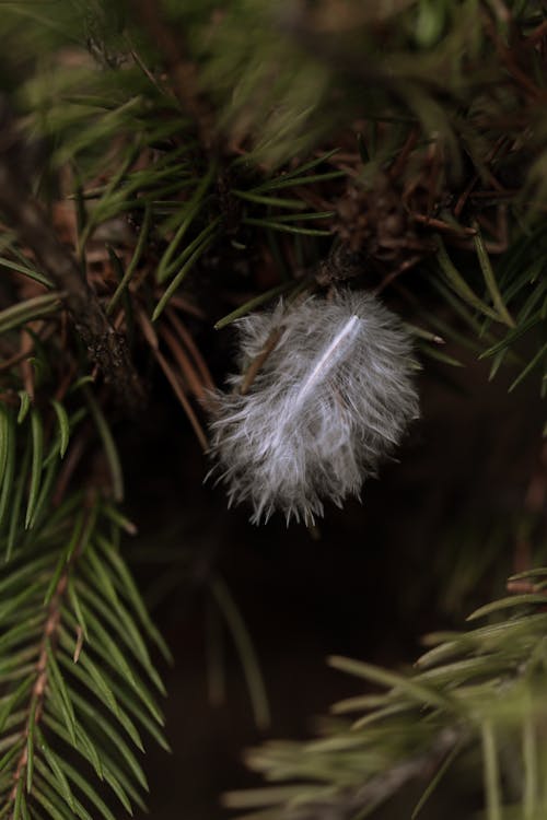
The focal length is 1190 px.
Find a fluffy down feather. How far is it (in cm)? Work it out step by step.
Pixel: (314, 403)
Opposite edges: (251, 519), (377, 301)
Apparent size = sqrt((377 - 251)^2 + (519 - 301)^2) = 252 px
Physical size: about 4.0 cm
Depth = focal length * physical size / apparent size = 1190 * 4.0 / 252 = 18.9 cm
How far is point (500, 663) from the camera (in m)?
0.170
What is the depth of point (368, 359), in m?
0.189
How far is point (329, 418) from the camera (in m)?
0.187
